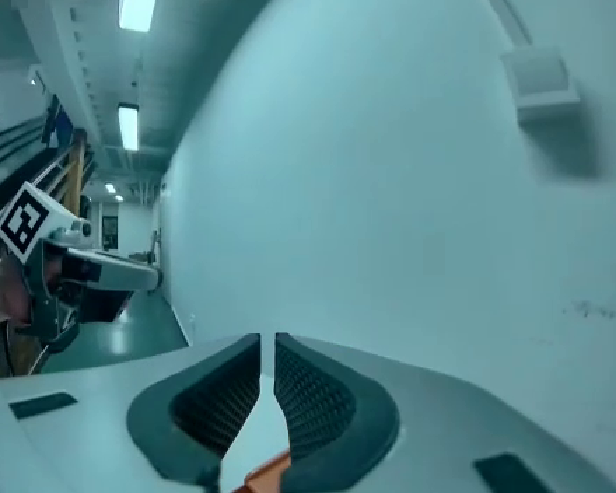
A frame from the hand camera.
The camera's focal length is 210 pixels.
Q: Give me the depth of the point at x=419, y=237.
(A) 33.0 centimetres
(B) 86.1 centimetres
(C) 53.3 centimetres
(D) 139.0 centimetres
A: (A) 33.0 centimetres
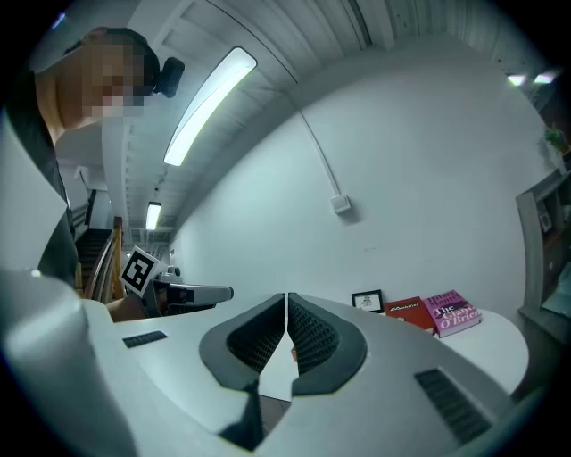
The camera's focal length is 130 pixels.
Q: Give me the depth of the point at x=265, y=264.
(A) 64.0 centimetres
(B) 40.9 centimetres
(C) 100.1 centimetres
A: (C) 100.1 centimetres
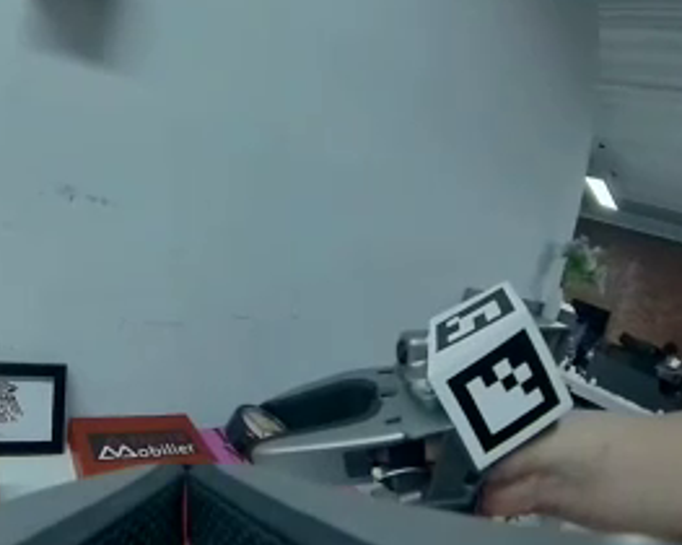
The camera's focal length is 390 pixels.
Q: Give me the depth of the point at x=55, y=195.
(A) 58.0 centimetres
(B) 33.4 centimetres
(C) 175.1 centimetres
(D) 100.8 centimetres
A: (B) 33.4 centimetres
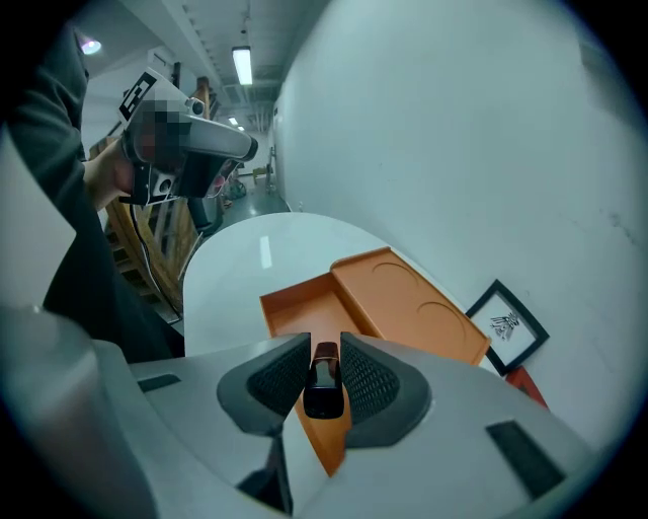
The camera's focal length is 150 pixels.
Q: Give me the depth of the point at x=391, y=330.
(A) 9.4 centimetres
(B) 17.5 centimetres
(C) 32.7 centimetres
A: (B) 17.5 centimetres
